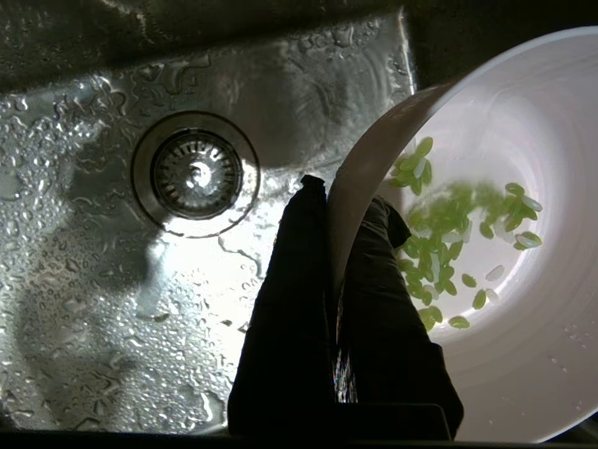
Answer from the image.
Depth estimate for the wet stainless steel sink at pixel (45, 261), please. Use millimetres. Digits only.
347
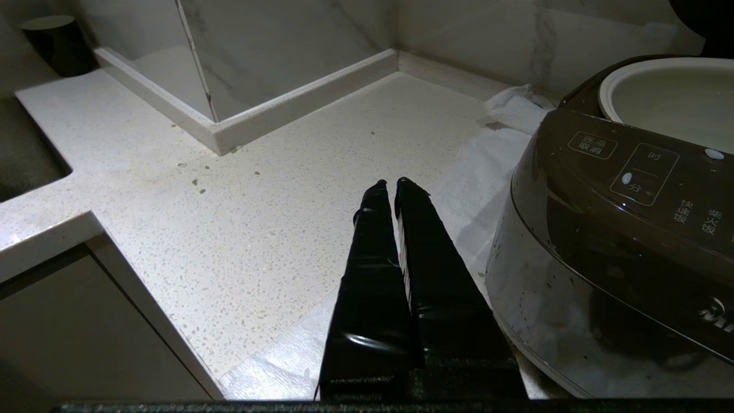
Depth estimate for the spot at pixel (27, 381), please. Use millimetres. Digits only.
529
